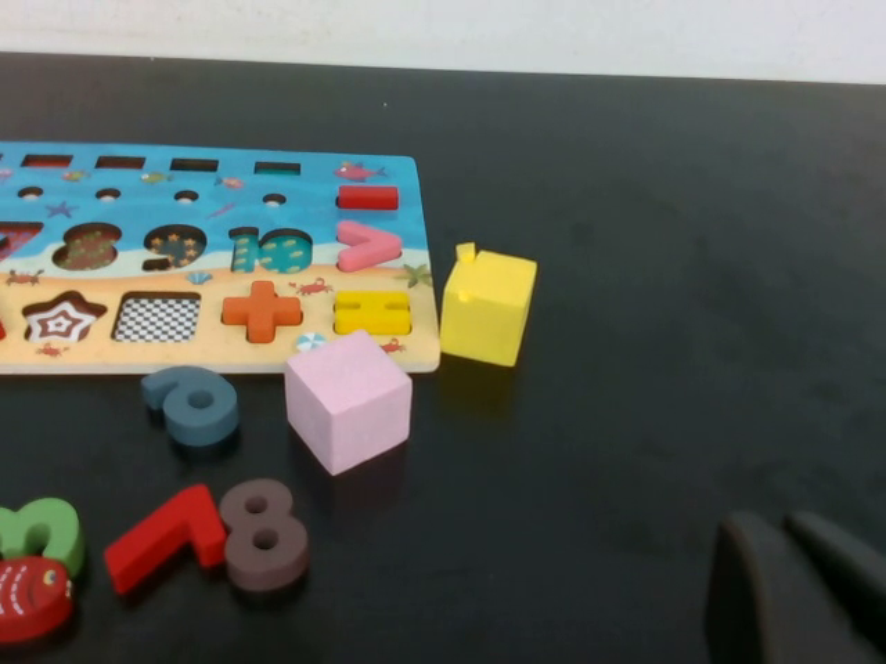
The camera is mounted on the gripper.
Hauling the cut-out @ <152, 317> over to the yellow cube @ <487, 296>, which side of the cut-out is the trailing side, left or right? Left.
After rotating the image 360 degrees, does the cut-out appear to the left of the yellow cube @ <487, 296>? Yes.
